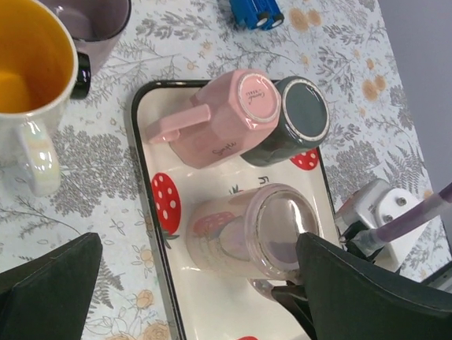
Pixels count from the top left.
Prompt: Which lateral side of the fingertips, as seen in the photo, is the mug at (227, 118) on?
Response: right

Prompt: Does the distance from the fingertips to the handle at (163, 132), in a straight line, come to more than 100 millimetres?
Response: Yes.

